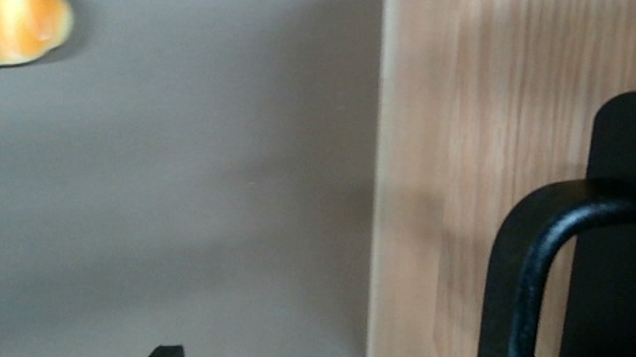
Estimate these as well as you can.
Calculate the tool-frame translation, excluding approach, that aligns the gripper with the top drawer seen at (x=564, y=97).

Right: 70 millimetres, up: 70 millimetres

How much further along its pointing direction must the tool tip go to reach the level of the top drawer seen at (x=564, y=97)?

10 millimetres

